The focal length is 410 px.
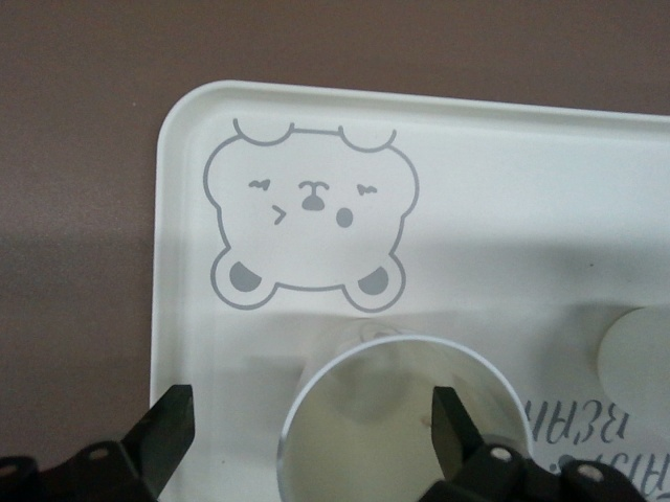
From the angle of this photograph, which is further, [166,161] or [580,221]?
[580,221]

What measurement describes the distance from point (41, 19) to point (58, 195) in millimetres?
80

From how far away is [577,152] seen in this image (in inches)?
8.23

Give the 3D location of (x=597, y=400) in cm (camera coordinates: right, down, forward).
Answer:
(13.8, 7.7, 21.4)

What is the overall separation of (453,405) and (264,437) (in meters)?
0.104

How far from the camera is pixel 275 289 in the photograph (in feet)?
0.638

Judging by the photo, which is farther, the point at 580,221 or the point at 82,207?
the point at 580,221

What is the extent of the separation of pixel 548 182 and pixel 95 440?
25.6 cm

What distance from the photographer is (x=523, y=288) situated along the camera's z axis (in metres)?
0.208

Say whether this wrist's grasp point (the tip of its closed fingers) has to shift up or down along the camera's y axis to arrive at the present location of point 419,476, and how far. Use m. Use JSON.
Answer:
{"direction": "down", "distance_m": 0.031}

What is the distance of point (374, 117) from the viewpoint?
7.79 inches

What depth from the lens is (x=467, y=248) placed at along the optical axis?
20.4 cm

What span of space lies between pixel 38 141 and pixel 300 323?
0.148m

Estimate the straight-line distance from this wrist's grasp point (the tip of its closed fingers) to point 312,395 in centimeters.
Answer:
2.9

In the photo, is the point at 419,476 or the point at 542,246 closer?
the point at 419,476

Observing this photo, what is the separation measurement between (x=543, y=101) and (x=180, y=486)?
0.263m

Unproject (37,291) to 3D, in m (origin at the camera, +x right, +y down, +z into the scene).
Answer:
(-0.140, 0.017, 0.186)

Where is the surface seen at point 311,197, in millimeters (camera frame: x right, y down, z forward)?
(-13, -28, 195)

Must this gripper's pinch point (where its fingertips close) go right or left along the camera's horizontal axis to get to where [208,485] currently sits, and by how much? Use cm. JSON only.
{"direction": "left", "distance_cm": 5.1}

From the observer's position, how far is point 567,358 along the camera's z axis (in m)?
0.211

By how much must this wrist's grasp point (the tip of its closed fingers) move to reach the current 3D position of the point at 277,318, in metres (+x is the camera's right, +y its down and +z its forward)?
(-0.019, -0.032, 0.031)

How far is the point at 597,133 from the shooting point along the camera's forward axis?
8.21 inches

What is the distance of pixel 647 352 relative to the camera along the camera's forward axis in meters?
0.183

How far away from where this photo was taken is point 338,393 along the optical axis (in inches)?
7.70

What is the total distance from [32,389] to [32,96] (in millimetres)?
135
